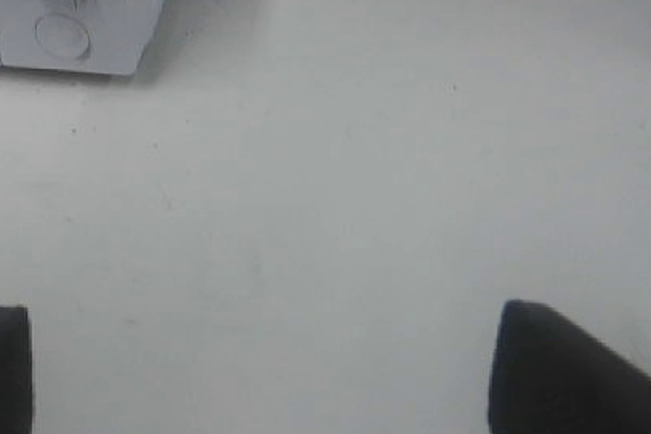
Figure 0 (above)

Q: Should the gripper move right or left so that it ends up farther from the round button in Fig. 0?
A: Right
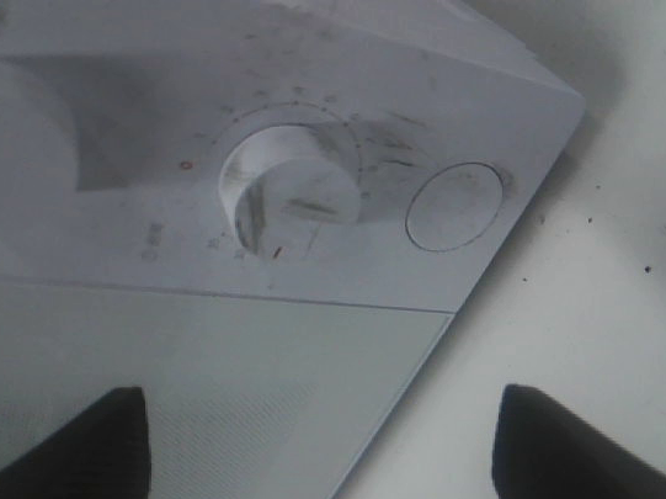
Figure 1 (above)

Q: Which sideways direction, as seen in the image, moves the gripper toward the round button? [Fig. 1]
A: Right
